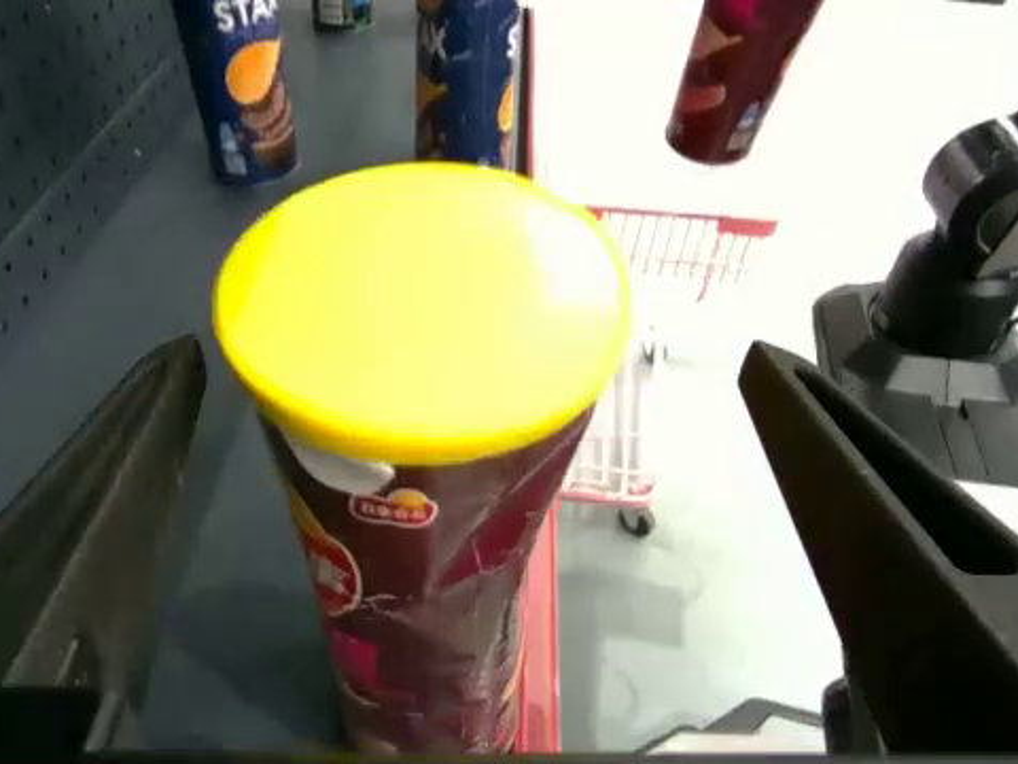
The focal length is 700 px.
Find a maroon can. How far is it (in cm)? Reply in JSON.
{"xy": [749, 32], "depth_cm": 44.0}
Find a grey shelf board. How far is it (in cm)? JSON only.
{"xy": [240, 690], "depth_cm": 27.0}
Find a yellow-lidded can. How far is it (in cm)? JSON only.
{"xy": [448, 406], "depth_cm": 9.9}
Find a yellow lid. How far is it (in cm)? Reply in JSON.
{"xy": [418, 370], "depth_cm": 10.2}
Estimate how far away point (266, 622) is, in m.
0.289
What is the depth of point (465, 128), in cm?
43.6
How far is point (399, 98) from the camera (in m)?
0.638
